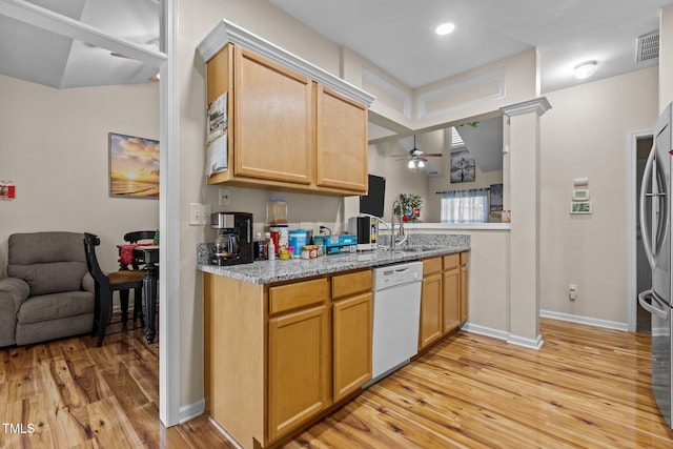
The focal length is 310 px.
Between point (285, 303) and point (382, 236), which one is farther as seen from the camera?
point (382, 236)

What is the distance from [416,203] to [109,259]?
15.5 feet

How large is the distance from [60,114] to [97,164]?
0.65 m

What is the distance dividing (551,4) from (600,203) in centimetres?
222

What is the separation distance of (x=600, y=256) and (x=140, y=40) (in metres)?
4.83

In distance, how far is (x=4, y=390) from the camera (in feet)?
6.95

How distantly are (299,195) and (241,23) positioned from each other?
1238 millimetres

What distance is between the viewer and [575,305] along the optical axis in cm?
362

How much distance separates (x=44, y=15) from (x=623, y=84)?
482 centimetres

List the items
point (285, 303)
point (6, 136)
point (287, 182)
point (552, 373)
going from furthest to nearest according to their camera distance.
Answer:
point (6, 136) > point (552, 373) > point (287, 182) > point (285, 303)

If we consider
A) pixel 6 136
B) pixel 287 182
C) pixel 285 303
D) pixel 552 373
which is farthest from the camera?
pixel 6 136

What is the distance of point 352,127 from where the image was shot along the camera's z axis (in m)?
2.51

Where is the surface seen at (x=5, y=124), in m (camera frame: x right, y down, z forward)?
(-3.59, -1.08, 3.41)

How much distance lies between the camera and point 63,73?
3439 mm

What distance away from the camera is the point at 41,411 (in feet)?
6.19

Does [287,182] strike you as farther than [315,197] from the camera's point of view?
No

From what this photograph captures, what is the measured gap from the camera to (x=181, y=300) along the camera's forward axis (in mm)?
1808

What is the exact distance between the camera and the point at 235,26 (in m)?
1.70

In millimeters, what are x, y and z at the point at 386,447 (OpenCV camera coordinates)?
(252, 1126, 1588)

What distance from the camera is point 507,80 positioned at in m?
3.06

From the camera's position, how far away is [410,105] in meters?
3.72

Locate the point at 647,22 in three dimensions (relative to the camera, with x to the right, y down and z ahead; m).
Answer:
(2.50, -1.62, 2.53)
